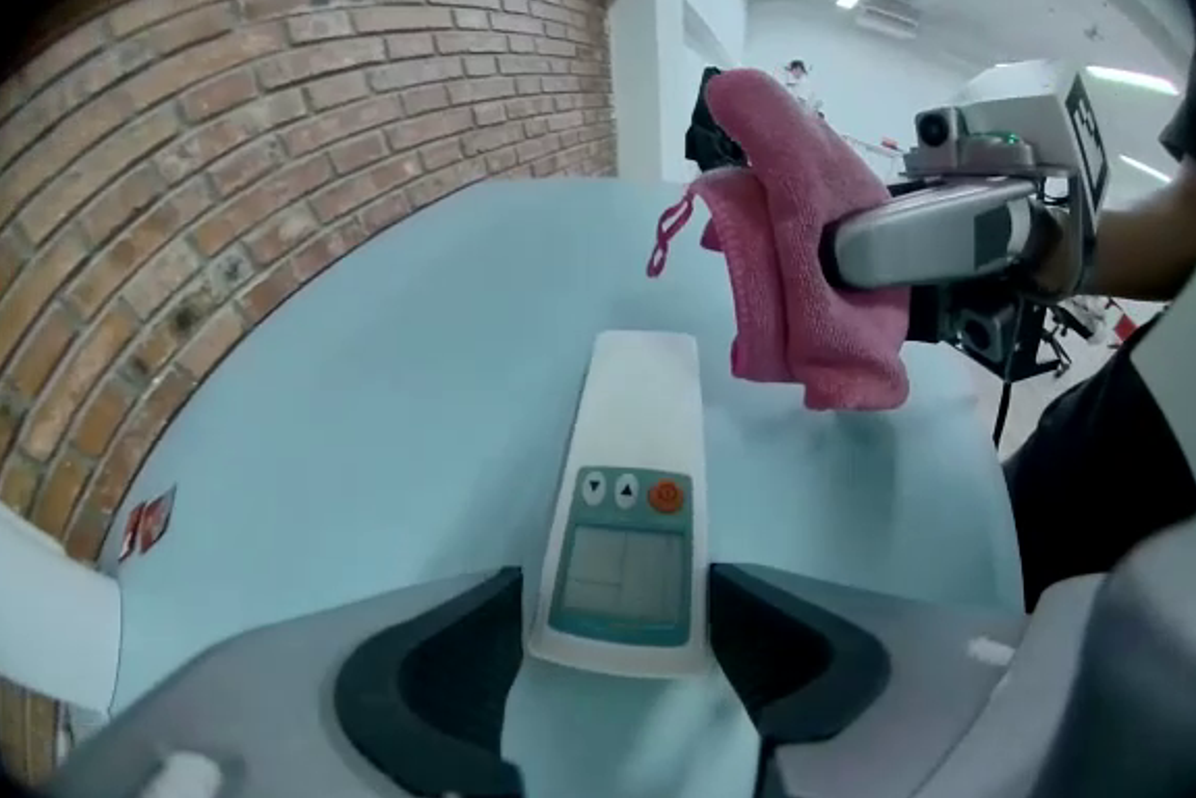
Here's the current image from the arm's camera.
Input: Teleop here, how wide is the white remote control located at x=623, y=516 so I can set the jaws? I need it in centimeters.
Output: 6 centimeters.
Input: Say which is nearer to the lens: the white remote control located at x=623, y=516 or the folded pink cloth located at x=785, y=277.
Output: The folded pink cloth.
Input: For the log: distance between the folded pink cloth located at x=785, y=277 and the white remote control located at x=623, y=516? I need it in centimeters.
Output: 10 centimeters.
